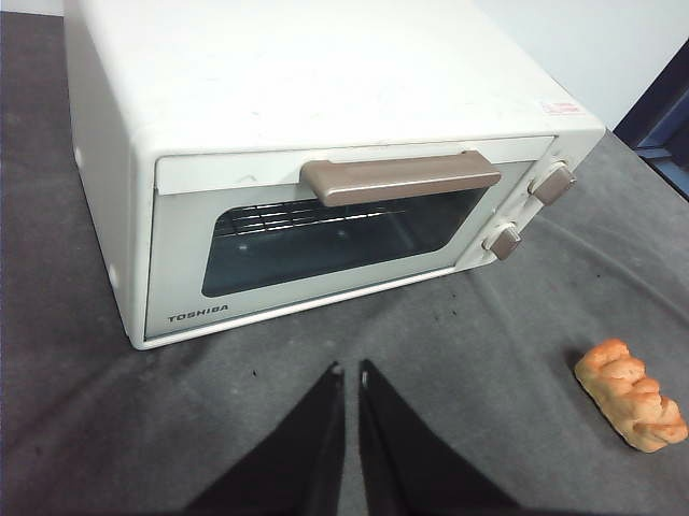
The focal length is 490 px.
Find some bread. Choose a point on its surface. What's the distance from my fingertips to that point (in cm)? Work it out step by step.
Where the fingertips would meet: at (356, 375), depth ≈ 12.3 cm
Bread: at (630, 395), depth ≈ 44.0 cm
Forward = object depth - fingertip depth = 44.0 - 12.3 = 31.7 cm
Right of the fingertips ≈ 24.8 cm
Down from the fingertips ≈ 9.3 cm
Straight-line distance = √(forward² + right² + down²) = √(31.7² + 24.8² + 9.3²) = 41.3 cm
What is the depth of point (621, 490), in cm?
42.7
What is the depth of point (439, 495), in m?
0.068
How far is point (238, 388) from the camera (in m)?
0.371
